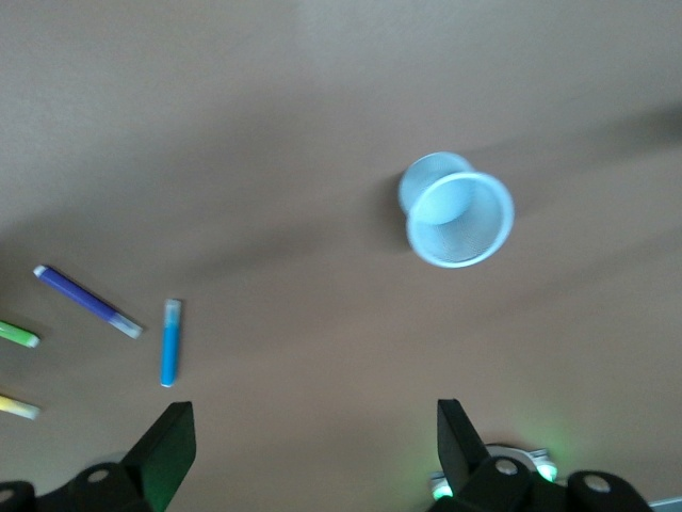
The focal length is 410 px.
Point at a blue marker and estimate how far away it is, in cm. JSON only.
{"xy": [44, 272], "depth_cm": 47.0}
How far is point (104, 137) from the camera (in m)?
0.413
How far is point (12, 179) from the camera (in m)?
0.430
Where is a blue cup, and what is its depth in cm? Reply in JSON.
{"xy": [458, 208], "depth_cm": 44.7}
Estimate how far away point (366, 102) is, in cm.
40.5
